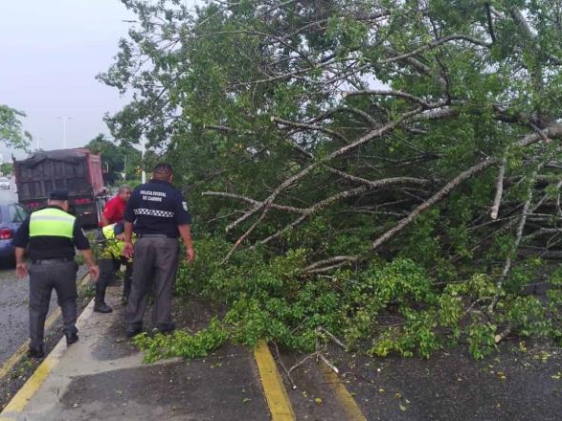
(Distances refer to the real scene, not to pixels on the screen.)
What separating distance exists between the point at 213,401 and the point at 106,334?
2.13 meters

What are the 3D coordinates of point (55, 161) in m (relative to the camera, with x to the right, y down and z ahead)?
(-7.24, -1.58, 18.43)

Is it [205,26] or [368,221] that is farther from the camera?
[205,26]

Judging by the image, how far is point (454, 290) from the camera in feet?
15.3

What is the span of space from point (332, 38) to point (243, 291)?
11.2 ft

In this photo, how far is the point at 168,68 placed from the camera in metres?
9.83

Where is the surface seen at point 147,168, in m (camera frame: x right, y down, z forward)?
(-2.49, -0.78, 10.74)

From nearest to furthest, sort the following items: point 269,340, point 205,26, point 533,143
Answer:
point 269,340
point 533,143
point 205,26

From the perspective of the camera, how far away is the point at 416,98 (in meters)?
6.22

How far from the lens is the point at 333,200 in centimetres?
643

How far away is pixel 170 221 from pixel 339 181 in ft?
8.35

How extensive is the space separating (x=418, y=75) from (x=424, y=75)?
237 millimetres

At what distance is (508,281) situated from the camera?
573cm

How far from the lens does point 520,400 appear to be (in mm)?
4116

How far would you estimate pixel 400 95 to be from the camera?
613 centimetres

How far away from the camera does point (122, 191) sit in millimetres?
7389

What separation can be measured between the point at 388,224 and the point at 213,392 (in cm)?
332

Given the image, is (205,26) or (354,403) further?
(205,26)

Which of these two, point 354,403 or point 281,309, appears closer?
point 354,403

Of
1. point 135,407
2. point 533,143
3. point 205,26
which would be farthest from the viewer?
point 205,26

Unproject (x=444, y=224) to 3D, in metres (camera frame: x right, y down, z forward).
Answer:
(1.87, 0.16, 6.50)

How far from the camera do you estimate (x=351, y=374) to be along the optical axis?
185 inches

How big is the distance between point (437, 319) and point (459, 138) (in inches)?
82.0
